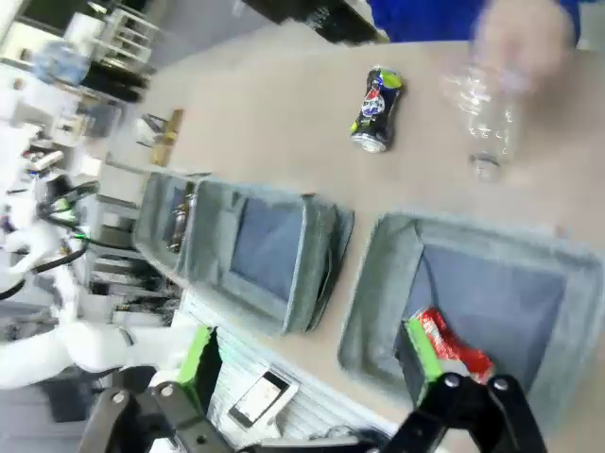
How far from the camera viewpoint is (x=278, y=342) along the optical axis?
1.941ft

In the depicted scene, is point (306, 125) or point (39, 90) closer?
point (306, 125)

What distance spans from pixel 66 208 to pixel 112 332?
0.336 m

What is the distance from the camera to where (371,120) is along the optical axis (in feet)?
1.556

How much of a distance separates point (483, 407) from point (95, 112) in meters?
2.463

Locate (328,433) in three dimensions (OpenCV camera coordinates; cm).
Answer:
(5.5, 43.4, 64.6)

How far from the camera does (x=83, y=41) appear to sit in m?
3.537

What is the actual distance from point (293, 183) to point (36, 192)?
66.4 centimetres

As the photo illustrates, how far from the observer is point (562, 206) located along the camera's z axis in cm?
33.0

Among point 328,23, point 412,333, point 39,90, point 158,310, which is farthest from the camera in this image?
point 39,90

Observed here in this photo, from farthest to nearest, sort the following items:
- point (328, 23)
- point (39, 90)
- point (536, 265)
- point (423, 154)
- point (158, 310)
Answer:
point (39, 90)
point (158, 310)
point (328, 23)
point (423, 154)
point (536, 265)

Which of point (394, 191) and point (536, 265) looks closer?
point (536, 265)

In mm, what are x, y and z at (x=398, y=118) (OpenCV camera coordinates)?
(150, -180, 501)

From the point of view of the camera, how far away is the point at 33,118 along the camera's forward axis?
3683mm

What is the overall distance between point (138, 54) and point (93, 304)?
3962 mm

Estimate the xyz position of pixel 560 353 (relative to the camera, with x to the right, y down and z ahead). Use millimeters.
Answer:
(296, 139, 295)

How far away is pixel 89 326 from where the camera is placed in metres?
0.731

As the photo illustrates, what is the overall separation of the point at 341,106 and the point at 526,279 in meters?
0.418

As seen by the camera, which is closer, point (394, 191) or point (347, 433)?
point (394, 191)

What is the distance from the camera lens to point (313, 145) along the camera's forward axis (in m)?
0.610

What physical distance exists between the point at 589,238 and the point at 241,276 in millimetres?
598

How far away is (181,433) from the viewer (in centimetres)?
7.9

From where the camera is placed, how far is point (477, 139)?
35.6cm
